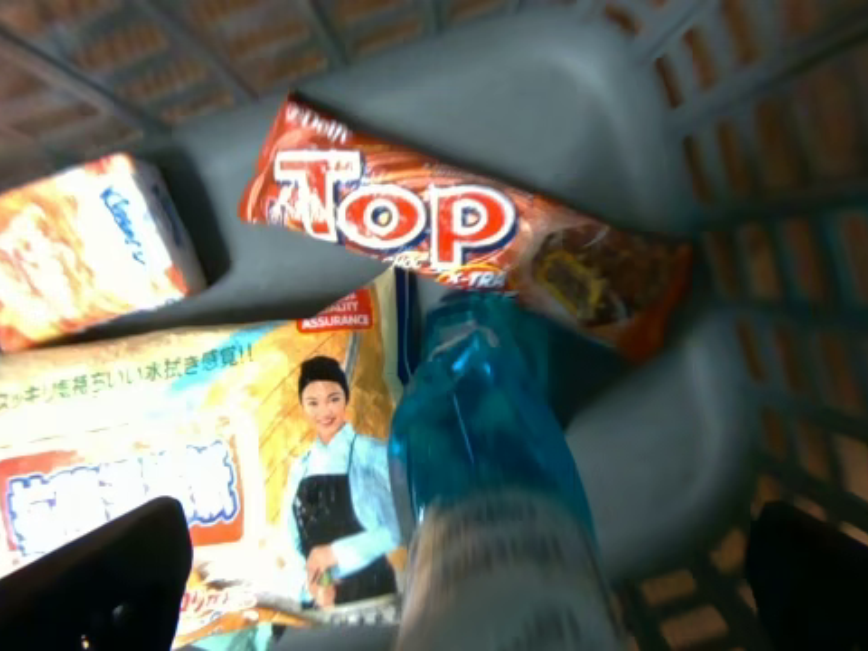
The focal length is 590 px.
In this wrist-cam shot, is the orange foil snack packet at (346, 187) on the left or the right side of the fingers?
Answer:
left
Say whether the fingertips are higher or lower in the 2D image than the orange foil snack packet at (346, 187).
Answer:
lower
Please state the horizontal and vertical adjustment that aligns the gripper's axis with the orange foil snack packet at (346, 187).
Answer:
0.043 metres to the left, then 0.023 metres up
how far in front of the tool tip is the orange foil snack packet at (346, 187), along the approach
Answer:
about 0.147 metres
